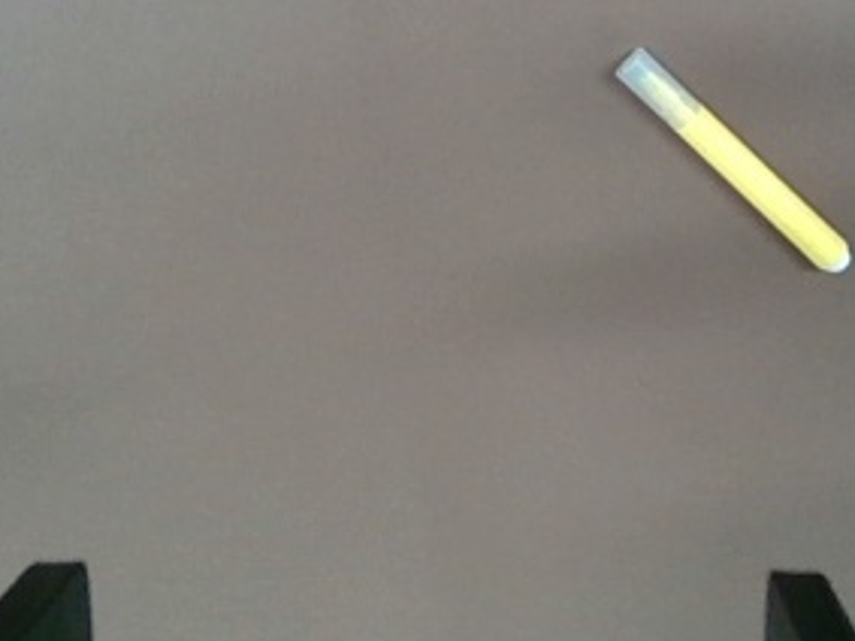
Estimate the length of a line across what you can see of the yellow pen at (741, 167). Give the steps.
Physical span ≈ 13.7 cm
Edges: (626, 56), (845, 268)
Span in pixels = √((845 - 626)² + (268 - 56)²) = 305 px
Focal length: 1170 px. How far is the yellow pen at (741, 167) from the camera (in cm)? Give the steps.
Distance = focal length × physical span / span in pixels = 1170 × 13.7 / 305 = 52.6 cm
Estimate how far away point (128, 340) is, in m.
0.494
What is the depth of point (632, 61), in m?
0.483
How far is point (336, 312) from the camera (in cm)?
50.1
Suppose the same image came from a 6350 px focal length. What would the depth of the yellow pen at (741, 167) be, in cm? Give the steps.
Distance = focal length × physical span / span in pixels = 6350 × 13.7 / 305 = 285.2 cm
